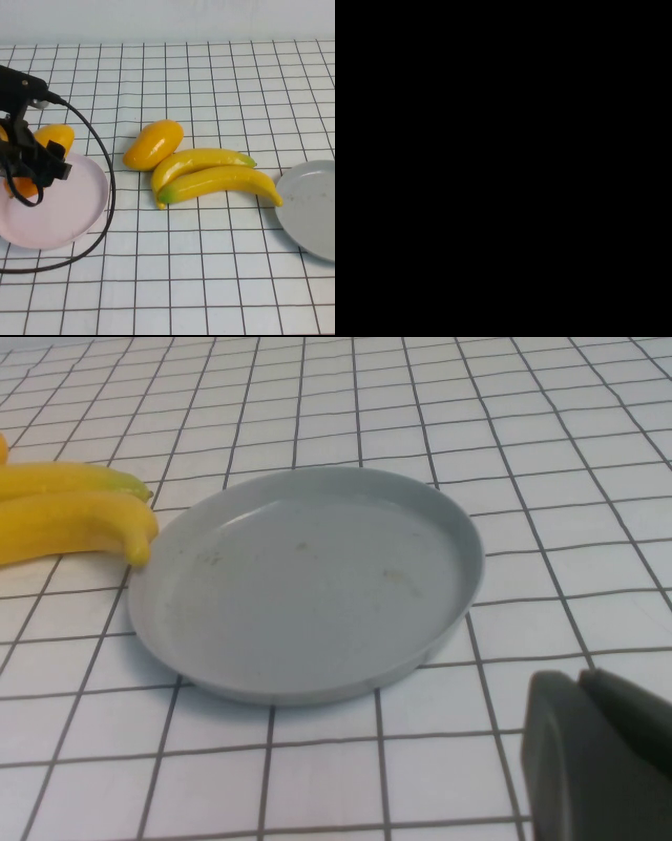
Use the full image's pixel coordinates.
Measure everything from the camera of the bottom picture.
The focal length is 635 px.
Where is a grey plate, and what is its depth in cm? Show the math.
Pixel: (305, 584)
Endpoints: (129, 606), (483, 567)
Apparent span = √((483 - 129)² + (606 - 567)²) = 356 px
Actual span ≈ 18.7 cm
Distance = focal length · actual span / apparent span = 635 · 18.7 / 356 = 33.4 cm
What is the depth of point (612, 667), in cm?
29.0
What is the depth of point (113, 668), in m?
0.33
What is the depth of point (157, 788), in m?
0.27
